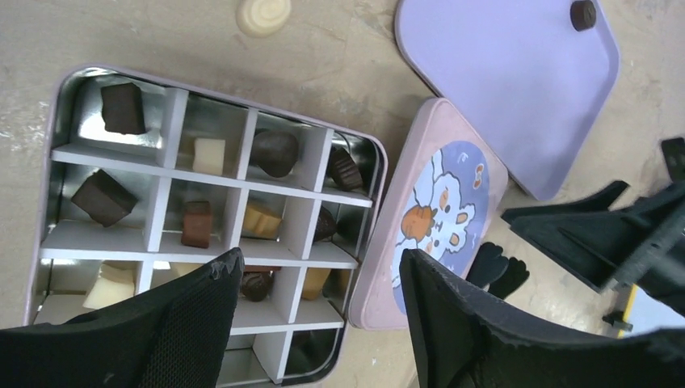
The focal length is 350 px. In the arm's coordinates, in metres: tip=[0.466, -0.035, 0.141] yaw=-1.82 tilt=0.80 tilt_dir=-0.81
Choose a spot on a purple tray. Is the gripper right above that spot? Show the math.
Purple tray: pixel (524, 72)
Spot straight below the gripper: (263, 211)
Offset right in the image ≈ 0.290 m
Offset up in the image ≈ 0.119 m
Image right, in the arm's axes = (cos(yaw), sin(yaw)) = (cos(-1.82), sin(-1.82)) = (-0.247, -0.969)
Image up, in the arm's axes = (-sin(yaw), cos(yaw)) = (0.969, -0.247)
Move = offset right × image right + offset up × image up = 0.290 × (-0.247, -0.969) + 0.119 × (0.969, -0.247) = (0.044, -0.310) m
New position = tip + move = (0.466, -0.035) + (0.044, -0.310) = (0.510, -0.345) m
Distance to move = √(0.044² + (-0.310)²) = 0.313 m
Lined up (within 0.02 m)? 0.313 ≥ 0.02, so no
